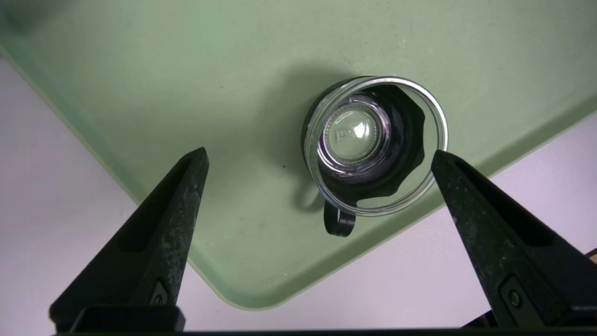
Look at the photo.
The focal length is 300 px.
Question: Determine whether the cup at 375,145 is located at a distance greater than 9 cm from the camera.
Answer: yes

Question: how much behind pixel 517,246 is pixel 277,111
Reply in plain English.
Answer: Subtracting the depth of pixel 517,246 from that of pixel 277,111 gives 12.1 cm.

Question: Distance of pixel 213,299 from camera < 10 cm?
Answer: no

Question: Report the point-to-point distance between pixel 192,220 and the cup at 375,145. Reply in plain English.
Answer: distance from pixel 192,220 to the cup at 375,145 is roughly 14.2 cm

